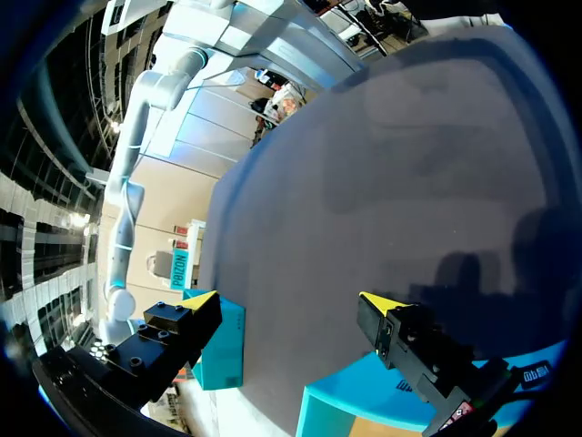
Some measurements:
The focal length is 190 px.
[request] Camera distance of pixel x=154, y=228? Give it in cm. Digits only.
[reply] 189.6
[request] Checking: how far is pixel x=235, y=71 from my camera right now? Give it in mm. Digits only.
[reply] 2199
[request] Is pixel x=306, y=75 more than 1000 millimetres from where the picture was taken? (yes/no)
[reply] no
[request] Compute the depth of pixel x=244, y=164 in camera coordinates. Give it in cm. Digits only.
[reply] 83.1
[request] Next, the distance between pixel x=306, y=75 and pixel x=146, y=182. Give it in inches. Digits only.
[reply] 82.0
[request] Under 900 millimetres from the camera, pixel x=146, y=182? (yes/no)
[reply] no
